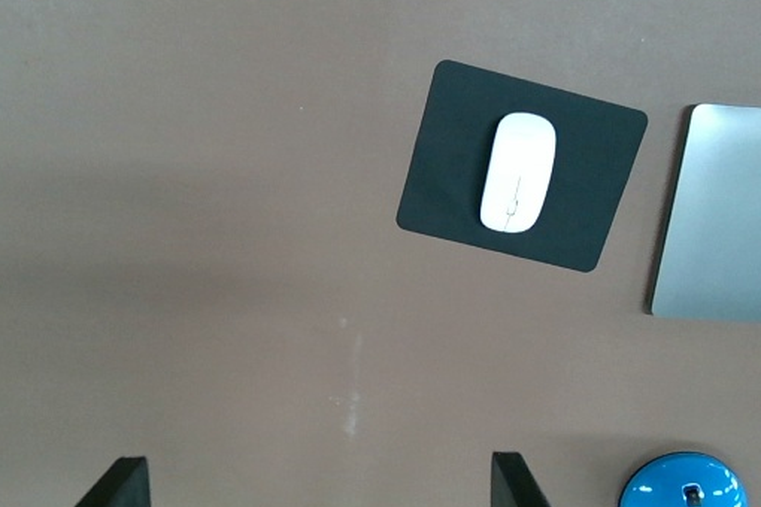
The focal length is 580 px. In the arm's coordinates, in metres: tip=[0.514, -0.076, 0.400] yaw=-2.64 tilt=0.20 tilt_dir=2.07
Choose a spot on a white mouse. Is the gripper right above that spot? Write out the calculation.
White mouse: at (525, 139)
Where the gripper would land: (348, 192)
Gap right in the image: about 0.164 m
Gap up in the image: about 0.048 m
Image right, in the arm's axes = (cos(yaw), sin(yaw)) = (cos(-2.64), sin(-2.64)) = (-0.877, -0.481)
Image up, in the arm's axes = (-sin(yaw), cos(yaw)) = (0.481, -0.877)
Move = gap right * image right + gap up * image up = 0.164 * (-0.877, -0.481) + 0.048 * (0.481, -0.877) = (-0.121, -0.121) m
Goal = tip + move = (0.514, -0.076) + (-0.121, -0.121) = (0.393, -0.197) m
Length of the move = sqrt((-0.121)^2 + (-0.121)^2) = 0.171 m
Lined up (within 0.02 m)? 0.171 >= 0.02, so no
